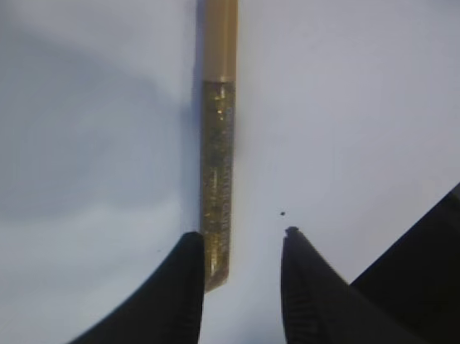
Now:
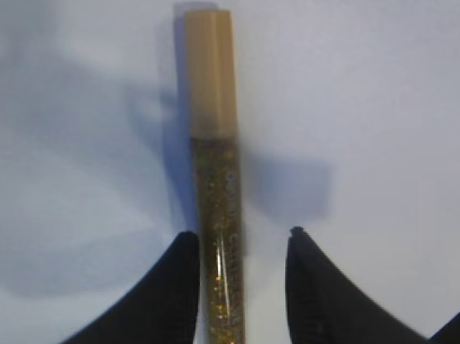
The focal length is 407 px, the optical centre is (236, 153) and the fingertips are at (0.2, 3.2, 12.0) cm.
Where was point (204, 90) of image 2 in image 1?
[215, 48]
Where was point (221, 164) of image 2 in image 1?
[223, 100]
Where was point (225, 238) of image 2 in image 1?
[221, 160]
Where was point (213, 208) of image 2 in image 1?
[214, 134]
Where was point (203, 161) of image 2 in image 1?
[211, 97]
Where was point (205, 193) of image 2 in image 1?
[210, 122]
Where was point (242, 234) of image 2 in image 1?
[233, 156]
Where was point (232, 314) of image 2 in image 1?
[222, 221]
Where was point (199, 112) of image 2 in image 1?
[210, 63]
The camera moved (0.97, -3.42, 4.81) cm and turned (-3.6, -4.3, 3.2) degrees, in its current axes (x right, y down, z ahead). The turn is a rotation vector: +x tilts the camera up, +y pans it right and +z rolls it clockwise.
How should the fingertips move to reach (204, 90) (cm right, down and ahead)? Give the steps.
Match in image 1: (215, 48)
Lens distortion: small
With the camera's turn undone = (215, 48) rotated by (3.6, 4.3, -3.2) degrees = (239, 21)
Disparity in y = 21 - 90 = -69 px
Pixels from centre = 21 - 153 = -132 px
Depth = (focal length * move down - pixels from centre * move ahead) / disparity = (407 * (-3.42) - (-132) * 4.81) / (-69) = (-1391.94 - (-634.92)) / (-69) = -757.02 / (-69) = 11.0 cm
Right of the camera = (x - centre x) * depth / focal length = (204 - 236) * 11.0 / 407 = -0.9 cm
Down from the camera = (y - centre y) * depth / focal length = (90 - 153) * 11.0 / 407 = -1.7 cm
Offset = (right, down, depth) - fingertips = (-0.9, -1.7, 11.0) - (0.2, 3.2, 12.0) = (-1.1, -4.9, -1.0) cm
Is that point where the fingertips would close? no
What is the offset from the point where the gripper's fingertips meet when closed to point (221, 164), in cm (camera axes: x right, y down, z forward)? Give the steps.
Match in image 1: (223, 100)
Lens distortion: small
With the camera's turn undone = (223, 100) rotated by (3.6, 4.3, -3.2) degrees = (250, 74)
Disparity in y = 74 - 164 = -90 px
Pixels from centre = 74 - 153 = -79 px
Depth = (focal length * move down - pixels from centre * move ahead) / disparity = (407 * (-3.42) - (-79) * 4.81) / (-90) = (-1391.94 - (-379.99)) / (-90) = -1011.95 / (-90) = 11.2 cm
Right of the camera = (x - centre x) * depth / focal length = (221 - 236) * 11.2 / 407 = -0.4 cm
Down from the camera = (y - centre y) * depth / focal length = (164 - 153) * 11.2 / 407 = 0.3 cm
Offset = (right, down, depth) - fingertips = (-0.4, 0.3, 11.2) - (0.2, 3.2, 12.0) = (-0.6, -2.9, -0.8) cm
Is that point where the fingertips would close? no
